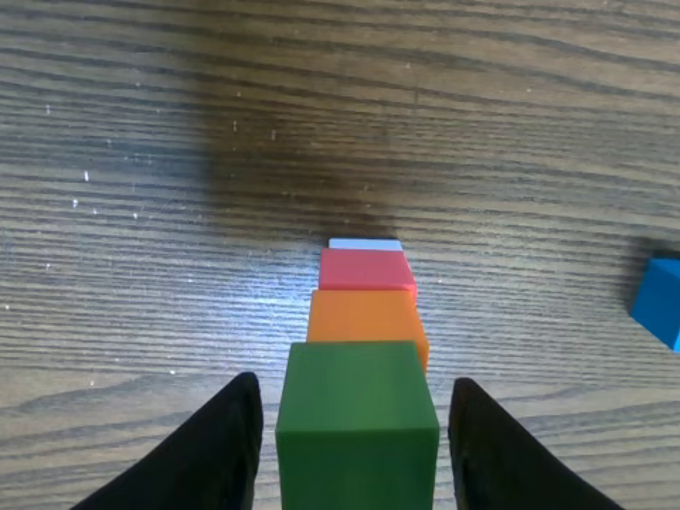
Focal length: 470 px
Q: Tell me the distance between the camera and the orange cube at (363, 315). Reply in plain English.
A: Seen from the camera, the orange cube at (363, 315) lies at a depth of 10.5 cm.
Q: How distant is the green cube at (356, 411) from the red cube at (364, 267)? Reply in plain English.
A: A straight line from the red cube at (364, 267) to the green cube at (356, 411) would be 6.1 cm long.
Q: quick q: the green cube at (356, 411) under 3 cm from the cam? True or false?
A: False
Q: what is distance of the red cube at (364, 267) to the camera
Reply in plain English.
A: The red cube at (364, 267) appears at a camera distance of 13.2 cm.
Q: Tell me the distance between the camera and the spot at (427, 159). Reply in plain English.
A: The distance between the lens and the spot at (427, 159) is 16.1 cm.
